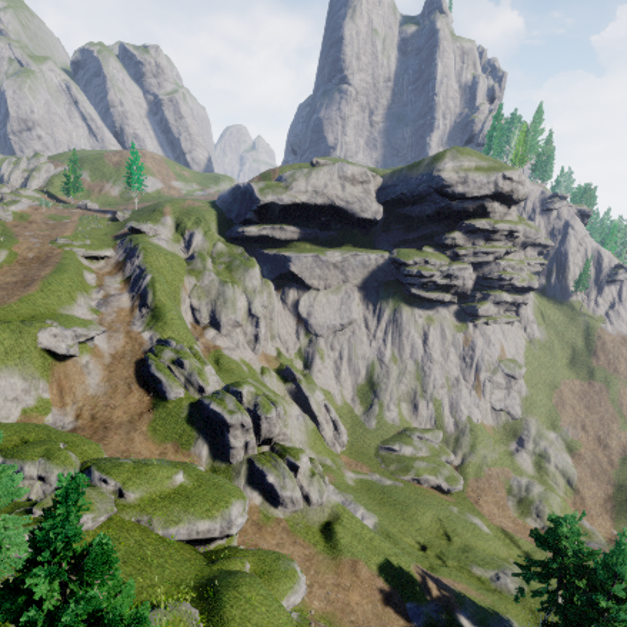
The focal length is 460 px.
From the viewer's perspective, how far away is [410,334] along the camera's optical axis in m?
74.0

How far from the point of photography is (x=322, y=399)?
202 feet

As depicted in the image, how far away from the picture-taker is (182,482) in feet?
84.7

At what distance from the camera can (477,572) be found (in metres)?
44.5

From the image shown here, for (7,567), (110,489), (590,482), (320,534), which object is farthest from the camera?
(590,482)

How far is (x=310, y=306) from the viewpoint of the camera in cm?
7187

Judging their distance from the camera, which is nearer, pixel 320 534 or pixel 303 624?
pixel 303 624

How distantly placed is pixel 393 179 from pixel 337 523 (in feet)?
191

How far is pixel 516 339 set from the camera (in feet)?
266

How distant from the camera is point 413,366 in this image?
72.6m

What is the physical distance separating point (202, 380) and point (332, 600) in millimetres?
21092

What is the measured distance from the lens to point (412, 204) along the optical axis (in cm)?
7592

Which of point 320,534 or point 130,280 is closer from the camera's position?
point 320,534

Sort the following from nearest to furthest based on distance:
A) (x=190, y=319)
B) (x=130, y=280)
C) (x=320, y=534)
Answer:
1. (x=320, y=534)
2. (x=130, y=280)
3. (x=190, y=319)

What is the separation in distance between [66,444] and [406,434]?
162 feet

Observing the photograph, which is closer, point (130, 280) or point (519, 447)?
point (130, 280)

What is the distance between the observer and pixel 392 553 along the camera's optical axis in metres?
35.1

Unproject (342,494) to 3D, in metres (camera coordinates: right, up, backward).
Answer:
(3.04, -20.05, -49.14)

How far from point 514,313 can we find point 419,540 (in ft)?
162

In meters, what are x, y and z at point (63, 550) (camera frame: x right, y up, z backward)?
(-4.99, -4.74, -8.27)

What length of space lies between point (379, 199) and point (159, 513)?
6521 cm

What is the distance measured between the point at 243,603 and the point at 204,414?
857 inches

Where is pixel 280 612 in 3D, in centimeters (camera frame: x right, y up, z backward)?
(-149, -1354, -1946)
